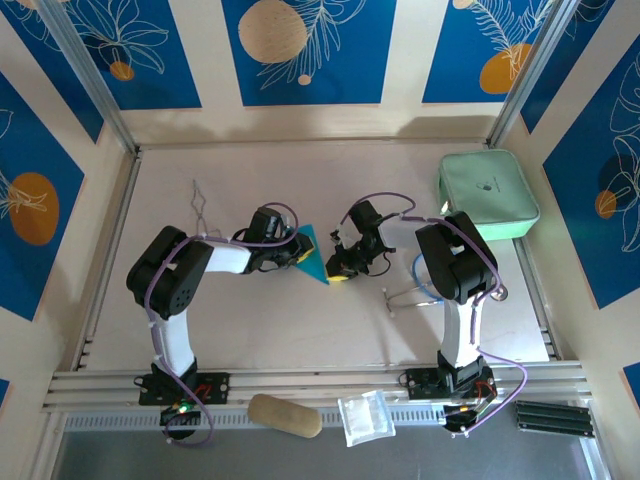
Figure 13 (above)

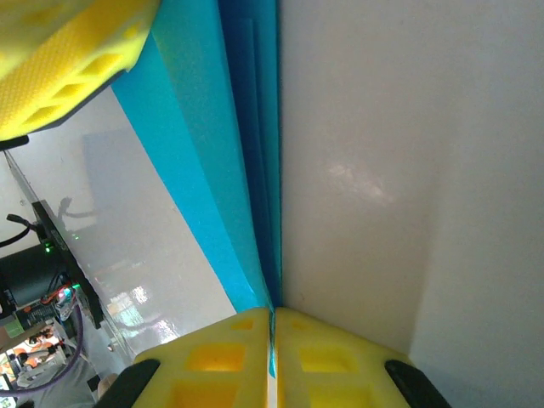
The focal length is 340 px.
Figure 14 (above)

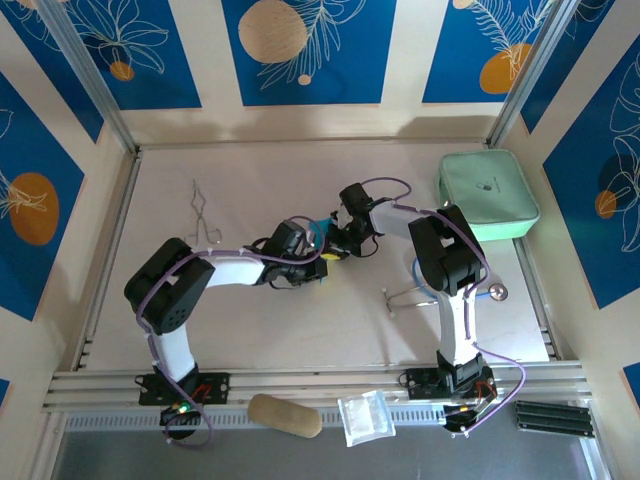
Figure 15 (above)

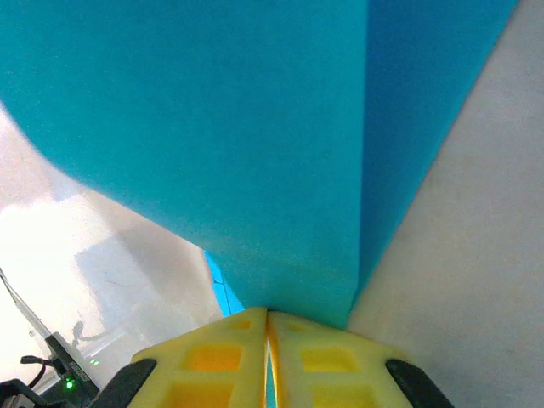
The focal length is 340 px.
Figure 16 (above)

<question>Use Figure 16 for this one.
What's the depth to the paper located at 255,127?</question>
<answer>0.07m</answer>
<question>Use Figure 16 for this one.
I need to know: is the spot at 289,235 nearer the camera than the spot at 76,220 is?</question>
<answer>Yes</answer>
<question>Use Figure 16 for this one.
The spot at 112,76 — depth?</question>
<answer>0.08m</answer>
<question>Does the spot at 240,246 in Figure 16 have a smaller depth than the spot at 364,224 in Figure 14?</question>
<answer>No</answer>
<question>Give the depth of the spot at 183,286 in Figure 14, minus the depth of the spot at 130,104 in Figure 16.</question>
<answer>0.06m</answer>
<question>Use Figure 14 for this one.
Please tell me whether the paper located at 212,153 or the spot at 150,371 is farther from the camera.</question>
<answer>The paper located at 212,153</answer>
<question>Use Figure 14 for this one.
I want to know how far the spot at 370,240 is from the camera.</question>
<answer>0.06m</answer>
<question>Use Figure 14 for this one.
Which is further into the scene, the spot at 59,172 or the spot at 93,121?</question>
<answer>The spot at 59,172</answer>
